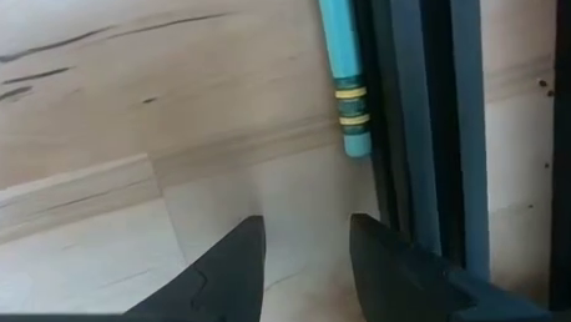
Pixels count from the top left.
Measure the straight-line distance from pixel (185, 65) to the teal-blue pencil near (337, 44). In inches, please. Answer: 1.4in.
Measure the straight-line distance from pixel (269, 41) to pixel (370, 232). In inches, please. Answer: 1.9in.
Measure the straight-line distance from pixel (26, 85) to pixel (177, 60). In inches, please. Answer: 1.3in.
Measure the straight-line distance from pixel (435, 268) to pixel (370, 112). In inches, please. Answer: 1.6in.
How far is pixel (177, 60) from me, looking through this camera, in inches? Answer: 3.4in.
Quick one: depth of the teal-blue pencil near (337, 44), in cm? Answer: 9.2cm.
